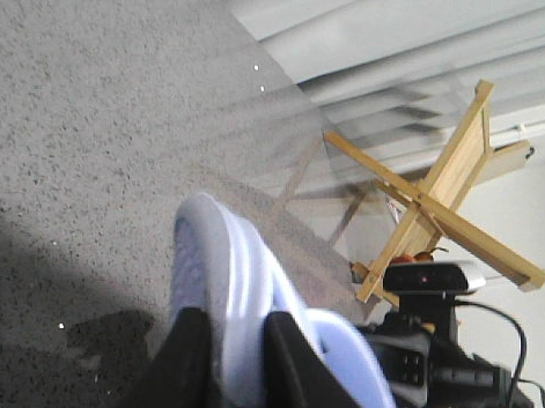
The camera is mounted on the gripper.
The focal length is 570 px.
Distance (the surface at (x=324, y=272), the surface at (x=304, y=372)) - 74 cm
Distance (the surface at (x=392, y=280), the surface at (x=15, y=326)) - 29 cm
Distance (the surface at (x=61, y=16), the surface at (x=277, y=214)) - 37 cm
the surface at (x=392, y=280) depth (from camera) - 46 cm
